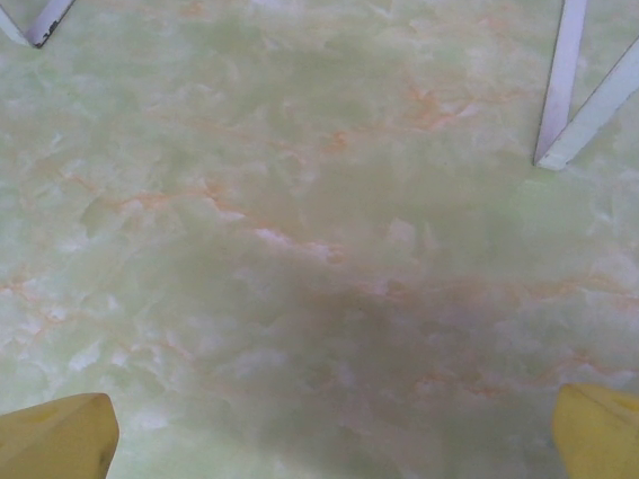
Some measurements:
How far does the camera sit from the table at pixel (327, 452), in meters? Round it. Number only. 0.17
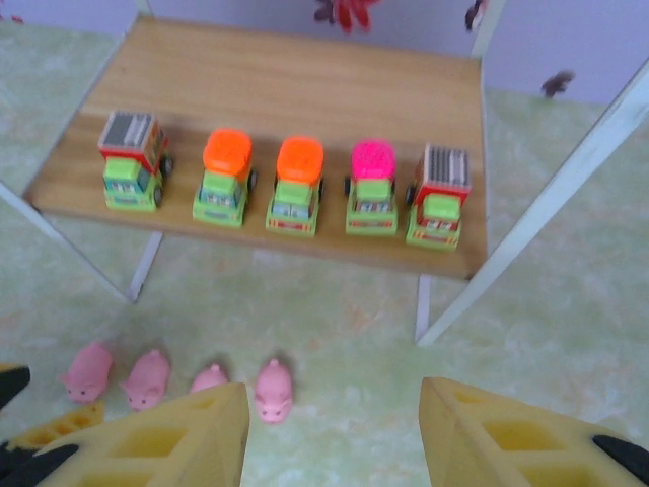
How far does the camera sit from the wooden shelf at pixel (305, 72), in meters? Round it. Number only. 0.31
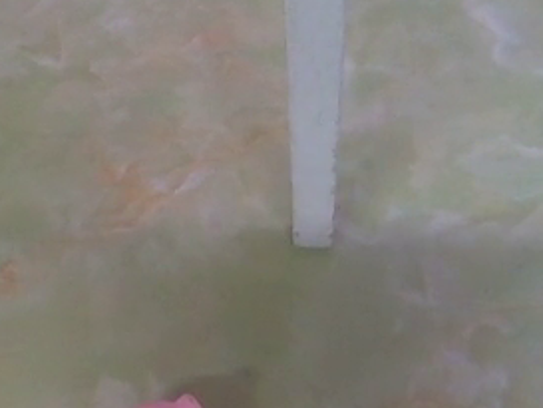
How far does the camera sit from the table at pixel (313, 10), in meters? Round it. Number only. 0.15
